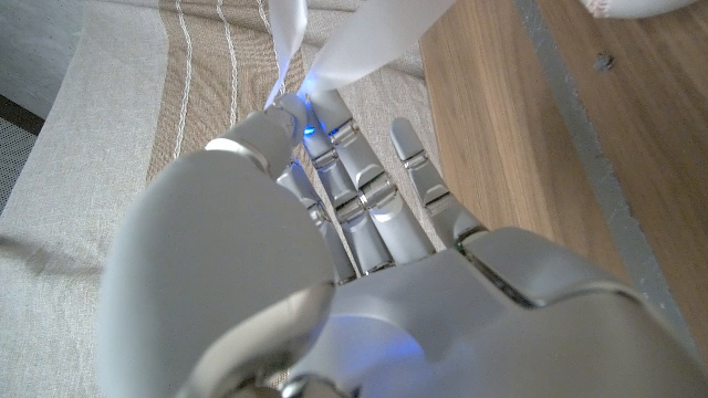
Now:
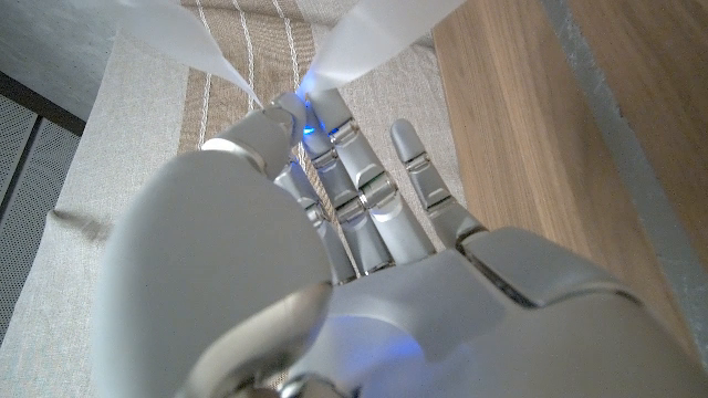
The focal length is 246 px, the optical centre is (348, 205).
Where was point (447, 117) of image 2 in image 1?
[437, 152]
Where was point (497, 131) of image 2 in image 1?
[491, 183]
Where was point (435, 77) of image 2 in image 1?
[425, 110]
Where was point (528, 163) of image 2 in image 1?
[524, 226]
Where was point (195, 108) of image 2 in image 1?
[170, 124]
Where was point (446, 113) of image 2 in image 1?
[436, 148]
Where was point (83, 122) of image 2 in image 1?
[40, 118]
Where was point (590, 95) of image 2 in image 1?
[597, 181]
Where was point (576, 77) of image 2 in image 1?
[582, 158]
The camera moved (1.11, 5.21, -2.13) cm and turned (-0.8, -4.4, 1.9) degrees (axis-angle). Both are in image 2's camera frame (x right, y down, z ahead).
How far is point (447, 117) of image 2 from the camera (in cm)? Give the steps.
Match in image 1: (437, 152)
Lens distortion: small, but non-square pixels can throw off triangulation
Estimated depth ~ 49.1 cm
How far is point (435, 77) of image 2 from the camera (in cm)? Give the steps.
Match in image 1: (425, 110)
Lens distortion: small, but non-square pixels can throw off triangulation
Estimated depth ~ 52.4 cm
